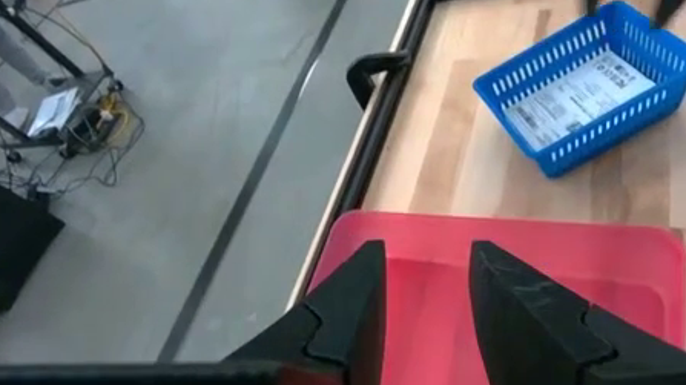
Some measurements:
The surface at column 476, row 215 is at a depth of 0.43 meters.
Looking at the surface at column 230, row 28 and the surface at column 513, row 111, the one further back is the surface at column 230, row 28.
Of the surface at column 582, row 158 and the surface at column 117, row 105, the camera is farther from the surface at column 117, row 105.
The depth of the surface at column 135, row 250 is 2.12 meters.
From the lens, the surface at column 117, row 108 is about 2.88 meters away.
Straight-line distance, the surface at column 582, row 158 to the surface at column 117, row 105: 2.95 meters.
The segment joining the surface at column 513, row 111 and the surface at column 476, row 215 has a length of 0.11 meters.
